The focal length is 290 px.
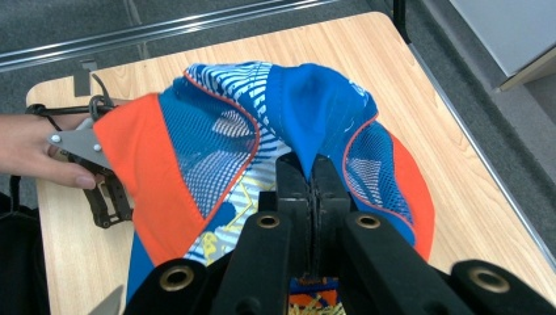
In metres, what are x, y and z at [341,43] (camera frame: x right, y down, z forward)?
(0.111, -0.195, 0.491)

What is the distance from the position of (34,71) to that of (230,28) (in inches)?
31.71

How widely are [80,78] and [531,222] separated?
144.7 centimetres

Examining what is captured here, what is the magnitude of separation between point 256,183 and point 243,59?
0.38 m

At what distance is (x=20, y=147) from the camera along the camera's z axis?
0.27 meters

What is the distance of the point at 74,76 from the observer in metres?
0.41

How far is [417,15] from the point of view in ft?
4.62

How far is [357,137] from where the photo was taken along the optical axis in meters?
0.14

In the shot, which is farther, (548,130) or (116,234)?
(548,130)

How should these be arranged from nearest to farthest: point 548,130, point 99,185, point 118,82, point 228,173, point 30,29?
point 228,173
point 99,185
point 118,82
point 30,29
point 548,130

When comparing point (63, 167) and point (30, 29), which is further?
point (30, 29)

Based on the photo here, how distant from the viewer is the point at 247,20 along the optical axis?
1315 mm

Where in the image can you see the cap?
(262, 138)

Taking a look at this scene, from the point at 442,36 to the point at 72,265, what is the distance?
5.359 feet

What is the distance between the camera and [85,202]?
13.76 inches

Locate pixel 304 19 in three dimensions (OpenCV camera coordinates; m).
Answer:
(0.131, -0.661, 1.361)

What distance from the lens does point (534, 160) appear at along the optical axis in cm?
116.1

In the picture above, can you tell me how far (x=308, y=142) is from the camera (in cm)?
9.9
